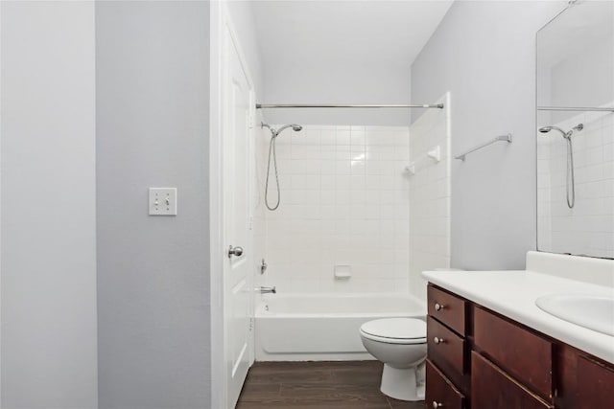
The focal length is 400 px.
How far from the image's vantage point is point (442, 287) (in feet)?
5.07

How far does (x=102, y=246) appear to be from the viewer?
5.44 feet

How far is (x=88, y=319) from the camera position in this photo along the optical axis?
1.62 meters

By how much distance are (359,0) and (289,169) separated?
152 cm

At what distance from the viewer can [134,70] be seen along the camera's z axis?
5.44 ft

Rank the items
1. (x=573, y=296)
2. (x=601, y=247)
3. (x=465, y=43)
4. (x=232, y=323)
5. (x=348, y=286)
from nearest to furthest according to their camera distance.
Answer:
(x=573, y=296) → (x=601, y=247) → (x=232, y=323) → (x=465, y=43) → (x=348, y=286)

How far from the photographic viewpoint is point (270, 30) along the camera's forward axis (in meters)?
3.06

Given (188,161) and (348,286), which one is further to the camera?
(348,286)

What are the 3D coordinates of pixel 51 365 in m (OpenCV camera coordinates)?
(-0.90, 0.57, 1.42)

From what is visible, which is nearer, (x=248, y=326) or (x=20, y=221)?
(x=20, y=221)

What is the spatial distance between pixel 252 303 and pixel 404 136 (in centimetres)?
206

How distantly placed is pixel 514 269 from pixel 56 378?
195cm

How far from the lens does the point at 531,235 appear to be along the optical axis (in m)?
1.76

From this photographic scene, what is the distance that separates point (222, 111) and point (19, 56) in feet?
2.31

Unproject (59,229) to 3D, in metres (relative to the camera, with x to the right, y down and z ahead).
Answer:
(-0.90, 0.09, 1.46)

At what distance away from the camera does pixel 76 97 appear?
1542 mm

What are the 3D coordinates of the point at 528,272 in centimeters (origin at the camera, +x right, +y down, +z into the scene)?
(91, 28, 167)

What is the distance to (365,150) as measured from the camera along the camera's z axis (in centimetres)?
371

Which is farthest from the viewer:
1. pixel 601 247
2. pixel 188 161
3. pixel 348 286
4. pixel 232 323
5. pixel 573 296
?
pixel 348 286

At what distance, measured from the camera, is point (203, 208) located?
1.64m

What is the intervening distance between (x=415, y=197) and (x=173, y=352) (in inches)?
97.2

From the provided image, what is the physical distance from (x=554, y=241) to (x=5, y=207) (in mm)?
1931

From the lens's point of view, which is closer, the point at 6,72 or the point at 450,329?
the point at 6,72
